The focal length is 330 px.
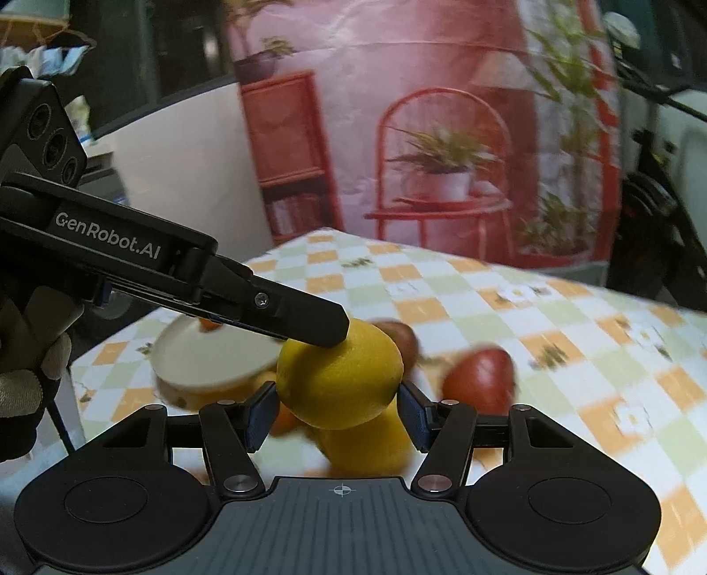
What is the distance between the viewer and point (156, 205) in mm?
1159

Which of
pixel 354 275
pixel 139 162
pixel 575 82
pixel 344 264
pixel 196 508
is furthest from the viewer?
pixel 139 162

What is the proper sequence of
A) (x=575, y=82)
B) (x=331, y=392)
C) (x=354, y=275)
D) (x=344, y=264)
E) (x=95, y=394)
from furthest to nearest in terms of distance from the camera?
(x=575, y=82) > (x=344, y=264) > (x=354, y=275) > (x=95, y=394) > (x=331, y=392)

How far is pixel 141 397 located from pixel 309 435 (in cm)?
20.8

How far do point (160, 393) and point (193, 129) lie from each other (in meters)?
1.105

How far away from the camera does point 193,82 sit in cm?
105.1

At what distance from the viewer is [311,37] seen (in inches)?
25.57

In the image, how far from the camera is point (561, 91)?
0.682 metres

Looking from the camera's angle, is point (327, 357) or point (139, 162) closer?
point (327, 357)

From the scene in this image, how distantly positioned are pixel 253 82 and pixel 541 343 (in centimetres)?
87.8

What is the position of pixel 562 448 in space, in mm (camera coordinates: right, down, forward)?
(53, 33, 60)

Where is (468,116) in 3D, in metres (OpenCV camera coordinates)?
(0.368, -0.540, 0.761)

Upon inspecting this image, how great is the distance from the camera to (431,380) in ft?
0.926

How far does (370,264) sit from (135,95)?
1387mm

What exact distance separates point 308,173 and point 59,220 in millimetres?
855

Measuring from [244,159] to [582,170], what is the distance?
3.935 feet

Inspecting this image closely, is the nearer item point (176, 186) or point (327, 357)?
point (327, 357)

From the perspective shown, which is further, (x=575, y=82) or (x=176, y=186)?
(x=176, y=186)

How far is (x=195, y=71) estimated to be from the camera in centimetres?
103.5

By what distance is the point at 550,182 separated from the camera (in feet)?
2.760

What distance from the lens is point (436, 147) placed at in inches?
32.01

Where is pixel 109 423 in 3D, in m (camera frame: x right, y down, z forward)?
(-0.247, 0.124, 0.279)

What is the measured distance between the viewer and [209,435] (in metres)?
0.076
